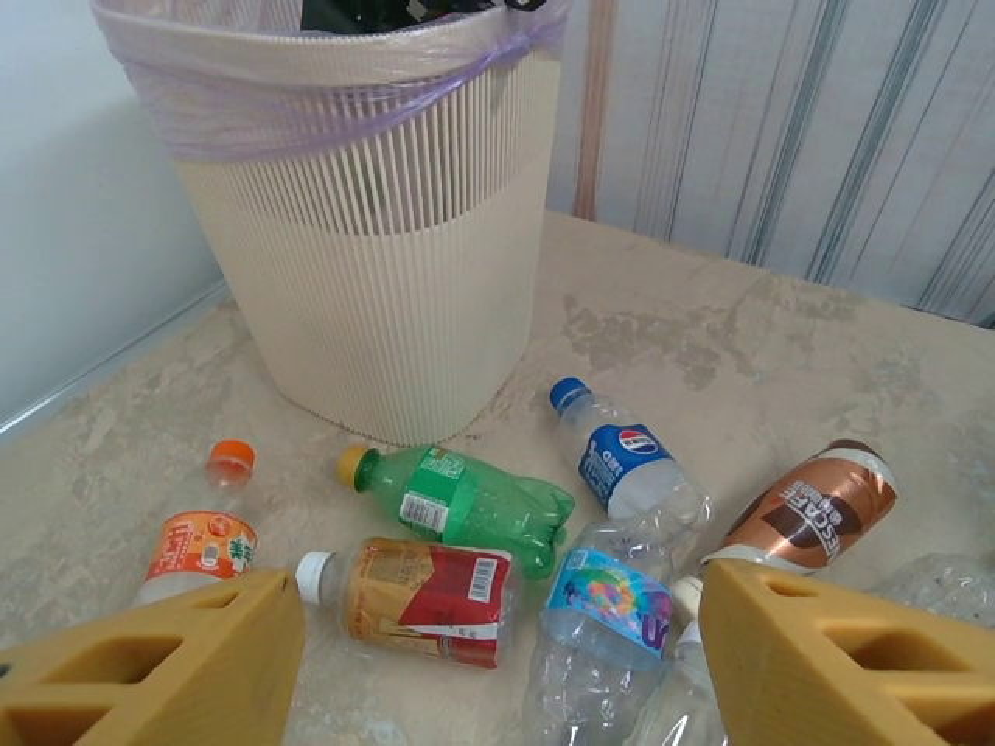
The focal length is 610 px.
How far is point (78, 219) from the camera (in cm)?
57.4
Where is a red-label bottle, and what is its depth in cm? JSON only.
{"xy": [428, 597], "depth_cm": 33.0}
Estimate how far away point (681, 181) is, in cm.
72.2
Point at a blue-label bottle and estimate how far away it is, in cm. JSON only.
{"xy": [630, 468], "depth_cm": 39.4}
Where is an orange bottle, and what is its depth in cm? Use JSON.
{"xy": [195, 547], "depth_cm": 35.1}
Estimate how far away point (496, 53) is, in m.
0.305
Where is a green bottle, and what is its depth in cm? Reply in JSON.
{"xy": [468, 501], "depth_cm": 37.5}
